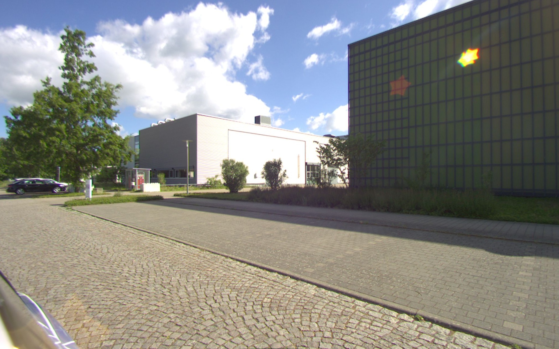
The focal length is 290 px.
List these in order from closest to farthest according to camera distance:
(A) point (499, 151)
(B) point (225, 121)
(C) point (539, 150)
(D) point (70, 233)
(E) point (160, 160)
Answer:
(D) point (70, 233) → (C) point (539, 150) → (A) point (499, 151) → (B) point (225, 121) → (E) point (160, 160)

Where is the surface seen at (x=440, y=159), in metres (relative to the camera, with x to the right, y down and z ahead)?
(9.21, -0.75, 16.22)

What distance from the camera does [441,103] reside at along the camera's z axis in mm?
16177

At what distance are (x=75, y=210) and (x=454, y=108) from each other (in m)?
19.8

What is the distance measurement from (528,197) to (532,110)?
13.1 ft

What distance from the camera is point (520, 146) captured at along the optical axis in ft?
45.5

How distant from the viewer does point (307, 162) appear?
49.3 metres

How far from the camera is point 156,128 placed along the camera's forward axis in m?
41.4

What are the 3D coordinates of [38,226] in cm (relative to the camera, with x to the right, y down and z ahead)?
(-718, 157, 881)

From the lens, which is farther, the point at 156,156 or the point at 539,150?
the point at 156,156

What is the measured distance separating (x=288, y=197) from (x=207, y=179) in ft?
68.7

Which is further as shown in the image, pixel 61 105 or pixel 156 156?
pixel 156 156

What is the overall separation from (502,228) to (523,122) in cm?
1012

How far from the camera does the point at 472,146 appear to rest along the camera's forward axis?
15.2 m

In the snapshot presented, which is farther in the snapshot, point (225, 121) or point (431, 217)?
point (225, 121)

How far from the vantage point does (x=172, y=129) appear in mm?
38026

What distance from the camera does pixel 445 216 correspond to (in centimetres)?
916

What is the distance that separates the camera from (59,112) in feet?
71.3

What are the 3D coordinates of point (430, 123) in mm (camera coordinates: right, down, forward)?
(8862, -2753, 16554)

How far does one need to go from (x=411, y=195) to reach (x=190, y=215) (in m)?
8.15

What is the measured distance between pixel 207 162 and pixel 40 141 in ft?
52.3

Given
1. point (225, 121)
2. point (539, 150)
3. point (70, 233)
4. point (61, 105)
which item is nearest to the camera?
point (70, 233)

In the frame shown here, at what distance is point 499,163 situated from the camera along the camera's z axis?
566 inches
